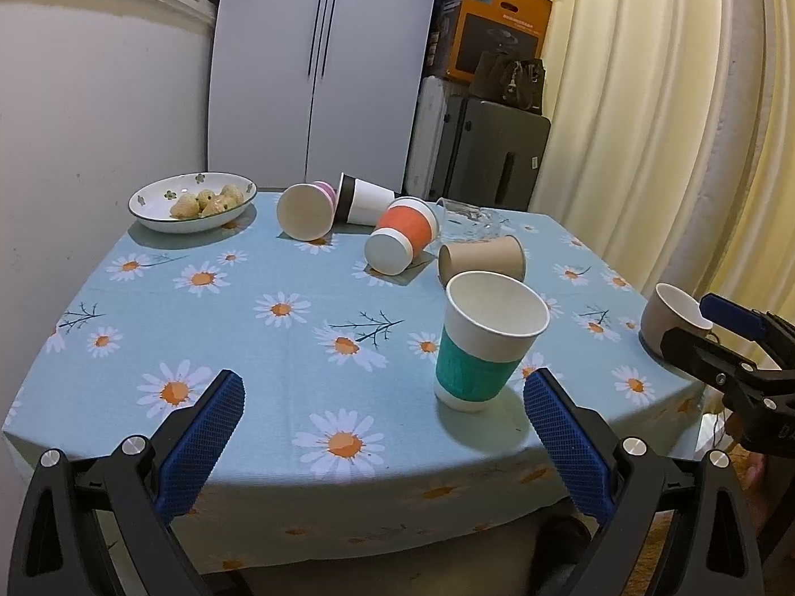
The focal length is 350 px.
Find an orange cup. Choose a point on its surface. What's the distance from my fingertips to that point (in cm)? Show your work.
Where the fingertips would meet: pixel (385, 367), depth ≈ 13.1 cm
Orange cup: pixel (401, 243), depth ≈ 37.6 cm
Forward = object depth - fingertip depth = 37.6 - 13.1 = 24.5 cm
Right of the fingertips ≈ 1.6 cm
Down from the fingertips ≈ -7.1 cm
Straight-line distance = √(forward² + right² + down²) = √(24.5² + 1.6² + (-7.1)²) = 25.6 cm
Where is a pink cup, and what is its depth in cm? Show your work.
Position in the image: (305, 211)
Edge pixels: (302, 241), (310, 183)
Apparent size = √((310 - 302)² + (241 - 183)²) = 59 px
Real size ≈ 7.6 cm
Depth = focal length × real size / apparent size = 350 × 7.6 / 59 = 45.1 cm
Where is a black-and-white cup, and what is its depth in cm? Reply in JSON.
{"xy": [364, 199], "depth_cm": 47.2}
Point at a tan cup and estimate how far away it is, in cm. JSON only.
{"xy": [481, 260], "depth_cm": 37.1}
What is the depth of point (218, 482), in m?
0.17
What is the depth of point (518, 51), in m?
1.21
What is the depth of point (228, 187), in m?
0.49
